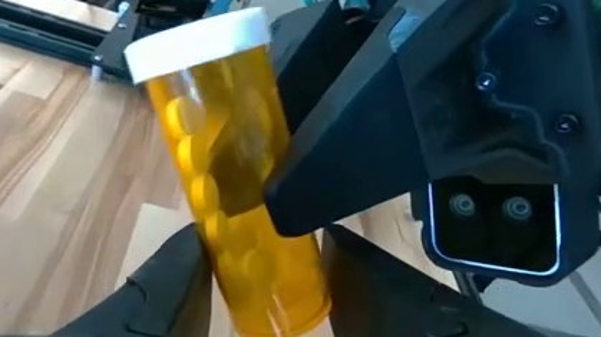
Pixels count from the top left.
The white cap located at (215, 38) is at a depth of eighty-three millimetres.
Between the orange vial located at (198, 63) and the white cap located at (215, 38), the distance is five millimetres.
The orange vial located at (198, 63) lies at roughly eighty-three millimetres from the camera.
The longest measurement of the white cap located at (215, 38) is around twenty-seven millimetres.
